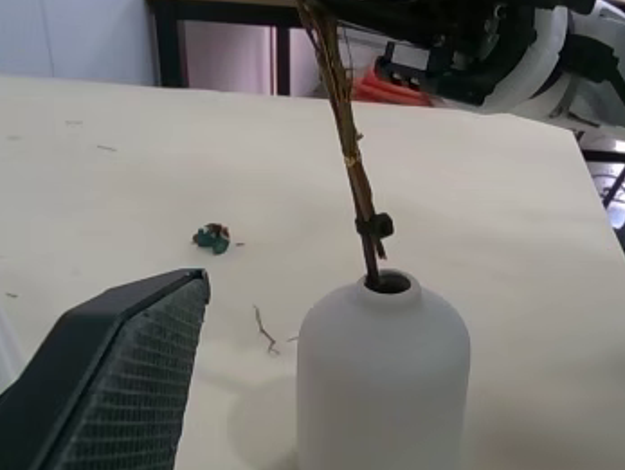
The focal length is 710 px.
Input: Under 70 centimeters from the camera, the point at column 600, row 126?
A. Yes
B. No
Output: A
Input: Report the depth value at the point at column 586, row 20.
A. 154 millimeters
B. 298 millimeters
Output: B
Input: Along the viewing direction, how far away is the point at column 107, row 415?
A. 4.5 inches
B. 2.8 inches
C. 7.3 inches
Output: B
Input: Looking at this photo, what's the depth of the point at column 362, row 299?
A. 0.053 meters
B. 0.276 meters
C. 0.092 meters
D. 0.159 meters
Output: B
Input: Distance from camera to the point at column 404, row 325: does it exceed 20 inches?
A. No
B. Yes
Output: A
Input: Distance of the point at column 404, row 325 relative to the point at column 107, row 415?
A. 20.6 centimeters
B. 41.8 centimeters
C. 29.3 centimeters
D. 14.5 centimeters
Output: A
